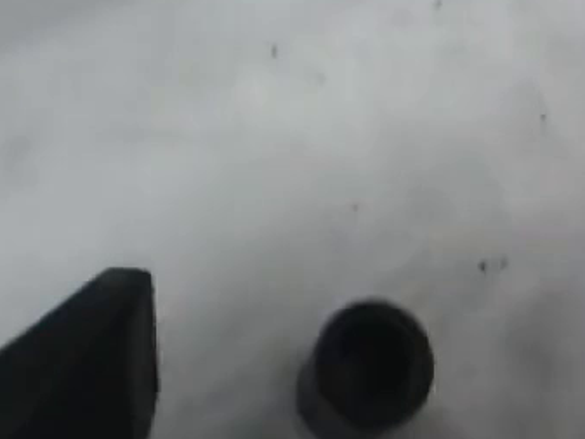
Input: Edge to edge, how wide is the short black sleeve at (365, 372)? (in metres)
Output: 0.017 metres.
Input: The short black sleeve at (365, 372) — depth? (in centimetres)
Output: 12.4 centimetres.
